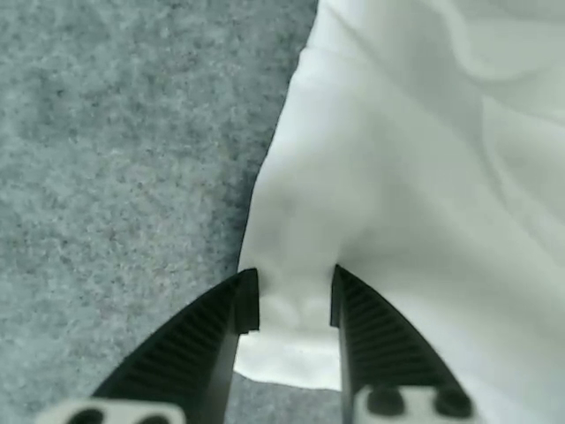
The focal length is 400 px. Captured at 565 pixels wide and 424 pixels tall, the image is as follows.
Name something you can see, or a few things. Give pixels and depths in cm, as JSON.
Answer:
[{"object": "white shirt", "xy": [397, 177], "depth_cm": 11.1}]

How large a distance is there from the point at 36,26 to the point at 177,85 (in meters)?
0.04

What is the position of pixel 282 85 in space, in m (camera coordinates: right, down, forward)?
(0.000, -0.034, 0.107)

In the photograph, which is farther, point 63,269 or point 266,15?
point 63,269

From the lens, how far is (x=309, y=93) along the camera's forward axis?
108 millimetres

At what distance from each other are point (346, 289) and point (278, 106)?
2.12 inches

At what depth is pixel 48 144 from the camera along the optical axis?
114 millimetres

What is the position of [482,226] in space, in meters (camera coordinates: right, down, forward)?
(0.058, 0.004, 0.115)

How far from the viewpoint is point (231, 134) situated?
0.364 ft

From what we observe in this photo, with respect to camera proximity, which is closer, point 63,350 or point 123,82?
point 123,82

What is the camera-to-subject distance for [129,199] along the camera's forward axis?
4.63 inches

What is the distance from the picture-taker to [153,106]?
0.362ft

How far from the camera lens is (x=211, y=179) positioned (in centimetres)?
11.5

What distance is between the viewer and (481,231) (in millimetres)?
115

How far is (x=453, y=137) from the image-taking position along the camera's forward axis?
0.11 m

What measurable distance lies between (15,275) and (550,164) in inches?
6.41

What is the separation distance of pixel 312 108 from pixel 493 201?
5.9 cm
